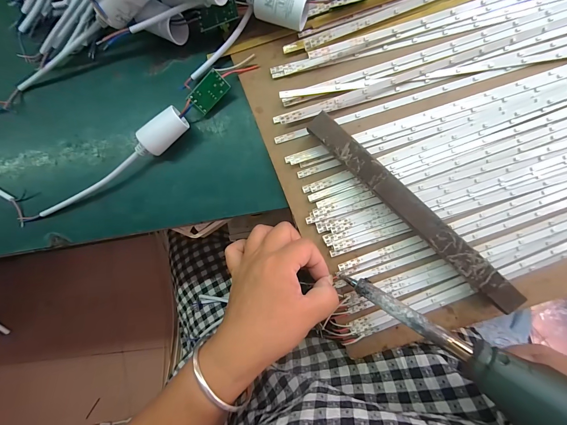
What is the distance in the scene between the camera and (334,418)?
0.184 m

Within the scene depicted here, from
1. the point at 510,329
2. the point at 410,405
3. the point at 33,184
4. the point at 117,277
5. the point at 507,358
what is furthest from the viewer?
the point at 117,277

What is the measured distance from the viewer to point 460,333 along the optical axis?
0.313m

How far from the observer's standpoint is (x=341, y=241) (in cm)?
24.3

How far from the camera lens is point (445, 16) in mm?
231

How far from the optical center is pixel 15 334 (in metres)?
1.545

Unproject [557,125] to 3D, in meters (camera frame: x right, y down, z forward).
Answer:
(0.223, -0.071, 0.220)

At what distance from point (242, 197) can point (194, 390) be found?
0.518 feet

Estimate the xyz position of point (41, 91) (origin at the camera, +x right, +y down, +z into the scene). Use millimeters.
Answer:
(-265, -132, 296)

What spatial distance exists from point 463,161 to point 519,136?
4.7cm

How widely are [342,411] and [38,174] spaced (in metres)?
0.373

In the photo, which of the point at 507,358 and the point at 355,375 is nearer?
the point at 507,358

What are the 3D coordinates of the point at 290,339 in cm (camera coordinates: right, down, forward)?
(0.5, 9.5, 20.3)

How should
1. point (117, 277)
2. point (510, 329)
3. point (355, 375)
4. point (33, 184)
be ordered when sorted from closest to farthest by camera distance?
point (355, 375)
point (33, 184)
point (510, 329)
point (117, 277)

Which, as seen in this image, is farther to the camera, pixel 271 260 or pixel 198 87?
pixel 198 87

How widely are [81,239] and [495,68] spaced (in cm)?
42.4

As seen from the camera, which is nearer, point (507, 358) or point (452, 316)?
point (507, 358)

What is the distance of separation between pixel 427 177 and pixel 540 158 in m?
0.088

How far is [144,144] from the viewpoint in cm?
24.7

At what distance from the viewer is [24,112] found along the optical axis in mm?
297

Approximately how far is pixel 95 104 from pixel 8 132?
0.110 meters

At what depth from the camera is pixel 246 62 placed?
0.256 m

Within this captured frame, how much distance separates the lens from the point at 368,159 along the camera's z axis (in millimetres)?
222
